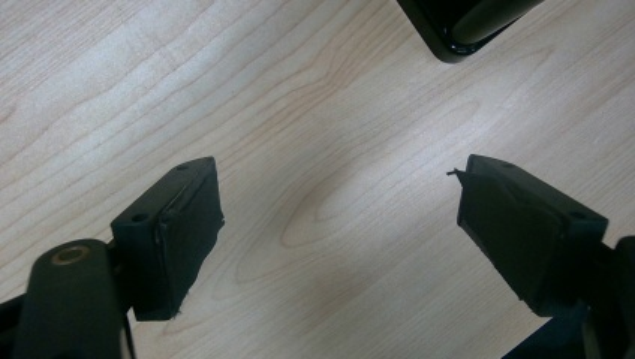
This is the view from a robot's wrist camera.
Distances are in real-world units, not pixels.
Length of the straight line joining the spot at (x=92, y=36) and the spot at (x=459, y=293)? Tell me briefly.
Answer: Roughly 225 mm in a straight line.
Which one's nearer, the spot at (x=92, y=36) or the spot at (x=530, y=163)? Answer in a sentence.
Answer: The closer one is the spot at (x=92, y=36).
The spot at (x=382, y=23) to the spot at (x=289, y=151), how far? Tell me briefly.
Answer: About 79 mm apart.
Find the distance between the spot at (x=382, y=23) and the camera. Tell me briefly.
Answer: 161 mm, roughly.
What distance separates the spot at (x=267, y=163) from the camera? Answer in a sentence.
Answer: The camera is 162 mm from the spot at (x=267, y=163).
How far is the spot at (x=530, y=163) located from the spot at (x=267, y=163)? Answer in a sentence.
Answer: That's roughly 141 mm.
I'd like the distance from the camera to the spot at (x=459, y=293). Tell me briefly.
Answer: Roughly 176 mm from the viewpoint.
